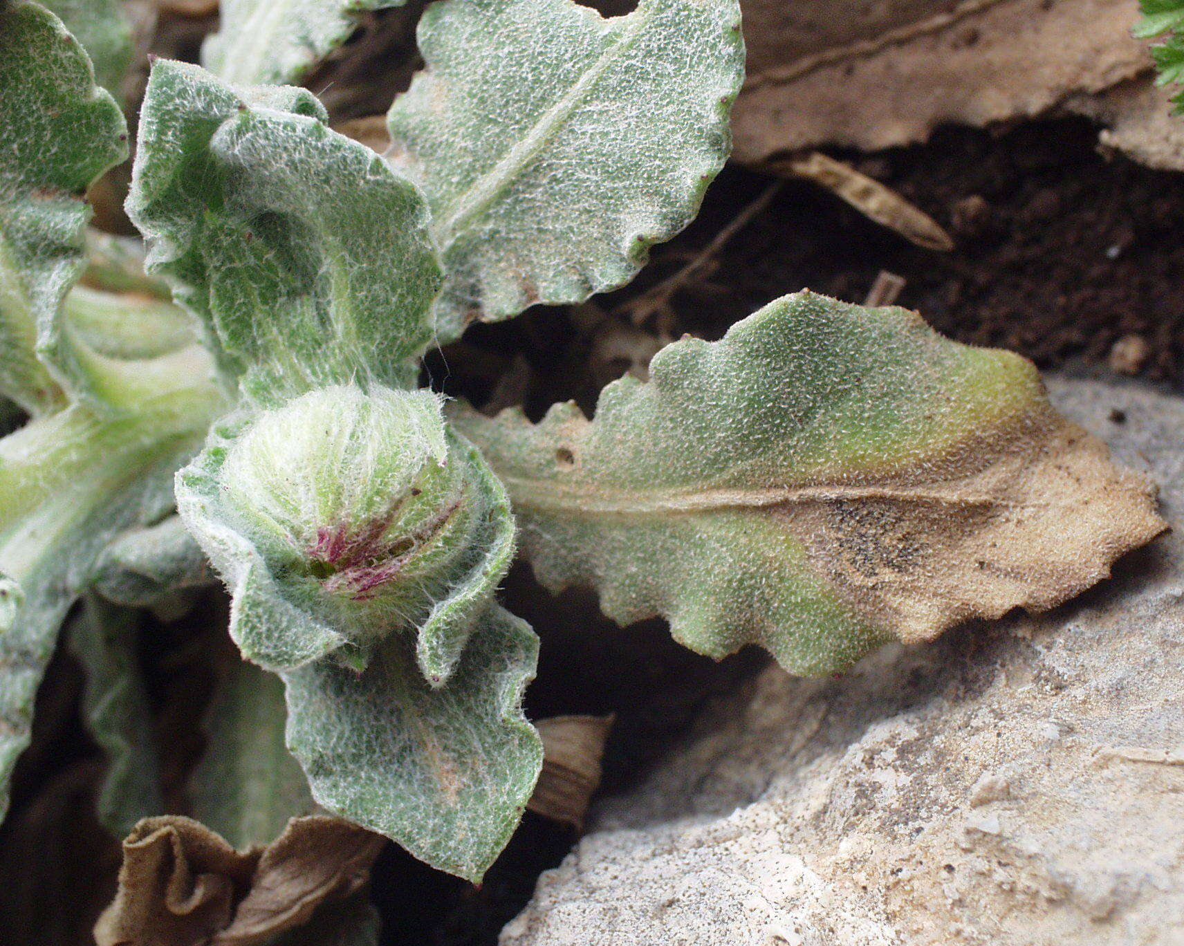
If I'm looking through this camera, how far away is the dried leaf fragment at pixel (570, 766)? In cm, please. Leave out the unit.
10.1
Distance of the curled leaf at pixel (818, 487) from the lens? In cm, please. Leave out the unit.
9.2
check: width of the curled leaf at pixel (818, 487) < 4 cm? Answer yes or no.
Yes
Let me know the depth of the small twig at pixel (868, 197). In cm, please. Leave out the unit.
11.1
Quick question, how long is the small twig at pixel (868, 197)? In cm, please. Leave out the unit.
1.4
